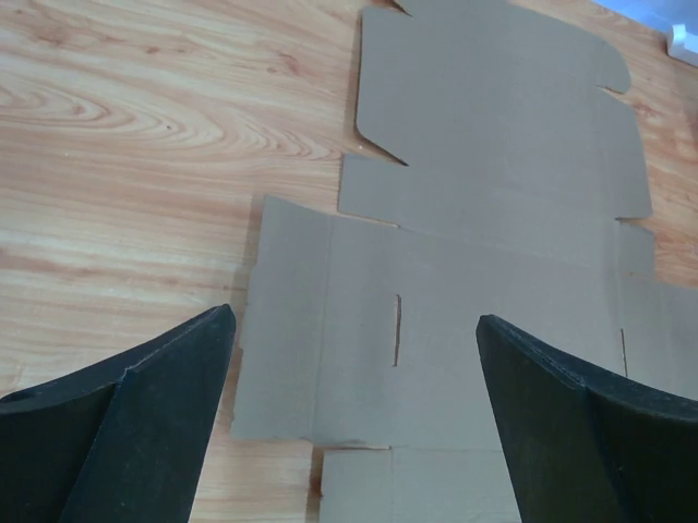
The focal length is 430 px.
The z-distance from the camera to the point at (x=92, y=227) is 296 mm.
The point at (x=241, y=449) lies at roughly 293 mm from the camera.
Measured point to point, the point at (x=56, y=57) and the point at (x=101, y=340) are 217 mm apart.
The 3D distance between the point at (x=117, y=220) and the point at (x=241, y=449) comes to 184 mm.
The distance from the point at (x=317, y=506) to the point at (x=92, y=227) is 254 mm.
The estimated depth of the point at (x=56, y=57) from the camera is 316 mm.
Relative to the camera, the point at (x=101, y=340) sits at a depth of 281 mm.
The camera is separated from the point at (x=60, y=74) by 314 mm.
